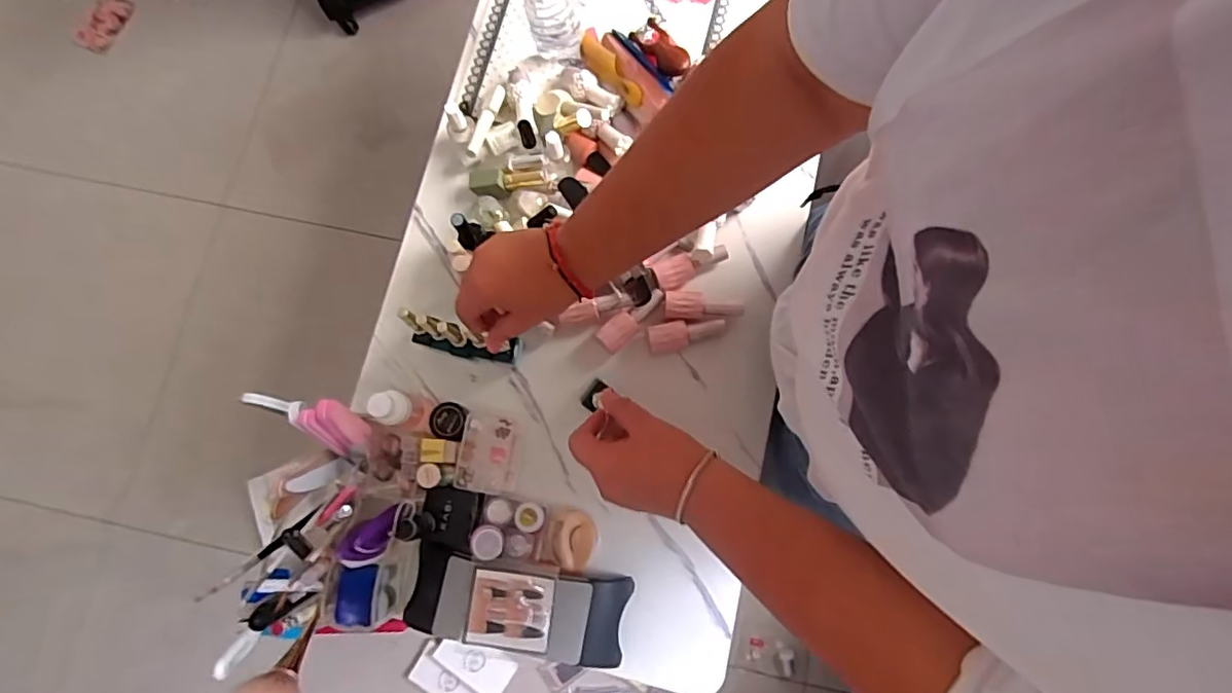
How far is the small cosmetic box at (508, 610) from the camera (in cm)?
56.1
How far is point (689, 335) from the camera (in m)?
0.635
